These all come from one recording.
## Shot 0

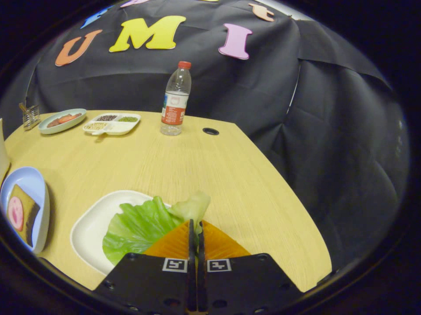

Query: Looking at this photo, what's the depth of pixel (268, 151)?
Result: 882 millimetres
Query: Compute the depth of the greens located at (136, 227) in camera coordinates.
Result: 124 millimetres
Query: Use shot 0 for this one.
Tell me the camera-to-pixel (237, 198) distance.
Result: 228 millimetres
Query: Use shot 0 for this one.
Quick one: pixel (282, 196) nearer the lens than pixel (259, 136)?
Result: Yes
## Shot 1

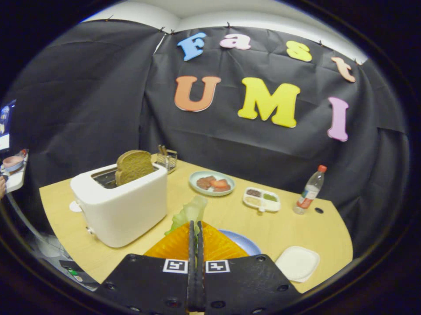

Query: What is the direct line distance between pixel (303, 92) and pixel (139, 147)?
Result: 1290 millimetres
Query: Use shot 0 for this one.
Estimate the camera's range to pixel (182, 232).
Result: 107 millimetres
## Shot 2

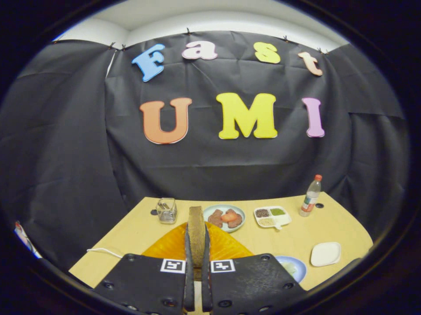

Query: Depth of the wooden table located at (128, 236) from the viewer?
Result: 388 millimetres
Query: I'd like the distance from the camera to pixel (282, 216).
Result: 514 millimetres
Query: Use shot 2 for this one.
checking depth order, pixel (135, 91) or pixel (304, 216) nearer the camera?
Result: Pixel (304, 216)
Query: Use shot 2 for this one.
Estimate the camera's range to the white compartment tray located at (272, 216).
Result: 531 millimetres
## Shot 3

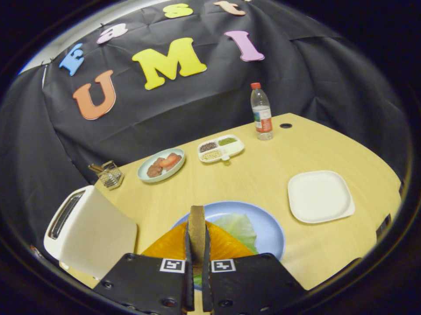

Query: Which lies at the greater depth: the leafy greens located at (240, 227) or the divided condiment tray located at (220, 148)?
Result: The divided condiment tray
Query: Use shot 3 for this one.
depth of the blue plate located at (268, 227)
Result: 183 millimetres
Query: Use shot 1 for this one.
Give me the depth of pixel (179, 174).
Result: 685 millimetres
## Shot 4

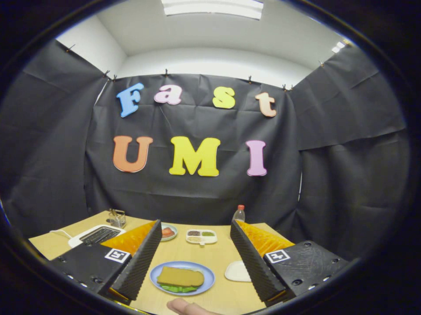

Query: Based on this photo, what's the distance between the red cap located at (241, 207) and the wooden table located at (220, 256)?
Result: 292 millimetres
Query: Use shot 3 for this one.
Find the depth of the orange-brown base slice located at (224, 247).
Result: 86 millimetres
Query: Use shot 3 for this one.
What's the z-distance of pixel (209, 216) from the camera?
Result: 244 millimetres
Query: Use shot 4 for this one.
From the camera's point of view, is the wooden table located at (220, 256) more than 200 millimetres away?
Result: Yes
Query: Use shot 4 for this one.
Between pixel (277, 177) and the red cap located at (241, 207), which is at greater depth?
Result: Pixel (277, 177)
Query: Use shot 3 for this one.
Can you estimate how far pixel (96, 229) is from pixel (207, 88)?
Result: 792 millimetres
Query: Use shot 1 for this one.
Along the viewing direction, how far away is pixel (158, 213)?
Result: 297 millimetres
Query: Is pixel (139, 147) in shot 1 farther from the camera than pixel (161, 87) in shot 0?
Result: Yes
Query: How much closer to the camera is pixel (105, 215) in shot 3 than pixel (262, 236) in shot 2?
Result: 258 millimetres
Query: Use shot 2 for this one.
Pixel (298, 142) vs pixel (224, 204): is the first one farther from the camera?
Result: Yes
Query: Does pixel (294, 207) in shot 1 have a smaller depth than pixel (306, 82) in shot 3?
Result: Yes
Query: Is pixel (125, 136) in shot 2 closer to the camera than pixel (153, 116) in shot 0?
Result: No
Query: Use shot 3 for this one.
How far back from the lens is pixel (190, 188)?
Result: 363 millimetres
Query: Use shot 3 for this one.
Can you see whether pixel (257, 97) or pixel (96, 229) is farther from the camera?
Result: Pixel (257, 97)
